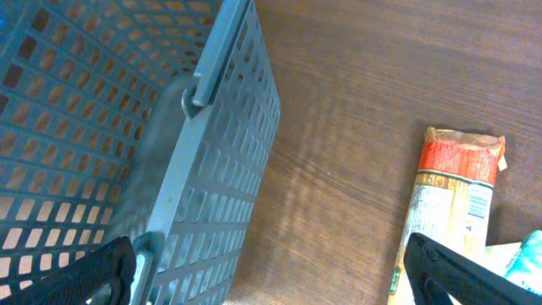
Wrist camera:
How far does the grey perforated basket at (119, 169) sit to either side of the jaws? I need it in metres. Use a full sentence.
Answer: The lateral shift required before the jaws line up with the grey perforated basket at (119, 169) is 0.248 metres left.
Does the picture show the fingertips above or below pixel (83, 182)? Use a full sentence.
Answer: The fingertips appear below pixel (83, 182) in the picture.
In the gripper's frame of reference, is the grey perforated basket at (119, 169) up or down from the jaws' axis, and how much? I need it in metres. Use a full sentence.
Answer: The TCP, moving up or down in gripper coordinates to center on the grey perforated basket at (119, 169), needs to go 0.147 metres down.
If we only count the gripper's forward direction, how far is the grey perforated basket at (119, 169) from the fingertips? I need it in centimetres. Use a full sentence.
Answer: To be level with the grey perforated basket at (119, 169), the gripper must still advance 31.7 centimetres.
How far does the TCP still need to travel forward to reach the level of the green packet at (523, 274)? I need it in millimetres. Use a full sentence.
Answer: The approach depth from the fingertips to the green packet at (523, 274) is about 137 millimetres.
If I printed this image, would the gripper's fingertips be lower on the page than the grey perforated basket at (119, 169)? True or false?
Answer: True.
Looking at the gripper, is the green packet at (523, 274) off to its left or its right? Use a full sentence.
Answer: The side of the gripper that the green packet at (523, 274) is on is the right.
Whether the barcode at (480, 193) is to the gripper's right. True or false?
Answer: true
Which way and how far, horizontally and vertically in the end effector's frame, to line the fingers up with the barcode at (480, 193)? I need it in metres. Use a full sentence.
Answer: The in-plane displacement from the gripper axis to the barcode at (480, 193) amounts to 0.253 metres right and 0.117 metres down.
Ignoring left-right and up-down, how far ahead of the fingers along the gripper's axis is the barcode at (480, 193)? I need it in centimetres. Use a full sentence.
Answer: Along where the gripper points, the separation between its tips and the barcode at (480, 193) is 20.4 centimetres.
